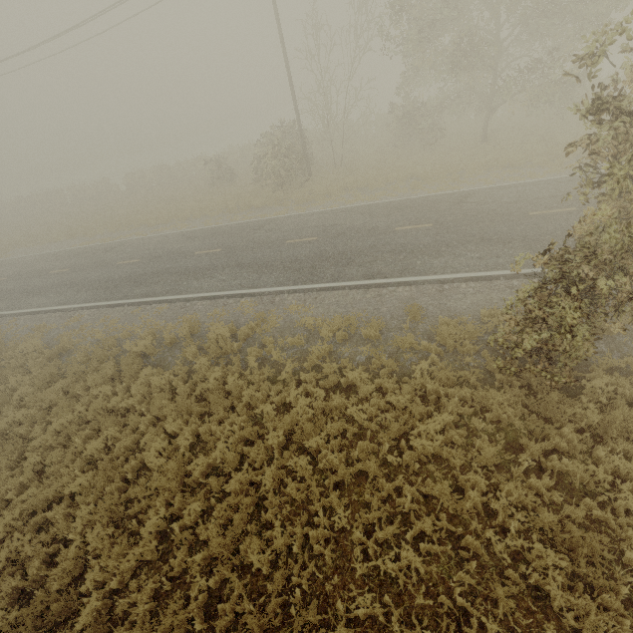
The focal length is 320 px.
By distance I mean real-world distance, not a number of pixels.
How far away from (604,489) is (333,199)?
669 inches

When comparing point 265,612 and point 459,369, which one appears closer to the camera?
point 265,612

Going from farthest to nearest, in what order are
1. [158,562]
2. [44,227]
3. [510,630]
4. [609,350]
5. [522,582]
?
1. [44,227]
2. [609,350]
3. [158,562]
4. [522,582]
5. [510,630]

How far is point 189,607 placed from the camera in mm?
5276

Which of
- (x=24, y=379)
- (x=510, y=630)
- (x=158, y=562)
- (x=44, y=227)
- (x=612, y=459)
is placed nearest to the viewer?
(x=510, y=630)

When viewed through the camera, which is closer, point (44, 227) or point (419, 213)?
point (419, 213)

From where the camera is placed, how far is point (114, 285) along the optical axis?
51.3 feet

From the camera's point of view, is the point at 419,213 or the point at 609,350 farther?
the point at 419,213

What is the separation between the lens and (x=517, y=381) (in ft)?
24.2

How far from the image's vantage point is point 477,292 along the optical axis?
389 inches

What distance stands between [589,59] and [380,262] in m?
7.33

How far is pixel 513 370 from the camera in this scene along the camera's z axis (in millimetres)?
7027

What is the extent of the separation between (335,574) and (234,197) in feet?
72.5

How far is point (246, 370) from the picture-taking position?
9.64 meters

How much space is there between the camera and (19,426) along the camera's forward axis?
10055mm

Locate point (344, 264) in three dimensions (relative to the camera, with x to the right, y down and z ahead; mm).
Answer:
(1087, -2019, 12431)

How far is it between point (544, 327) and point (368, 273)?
6453 millimetres

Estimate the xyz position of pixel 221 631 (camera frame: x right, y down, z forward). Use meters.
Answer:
(-1.54, 5.12, 5.17)

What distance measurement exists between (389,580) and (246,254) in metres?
12.9

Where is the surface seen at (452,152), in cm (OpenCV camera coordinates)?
(836, -1014, 1968)

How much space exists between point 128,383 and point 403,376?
8407mm

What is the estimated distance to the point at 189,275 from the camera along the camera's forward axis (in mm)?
14629
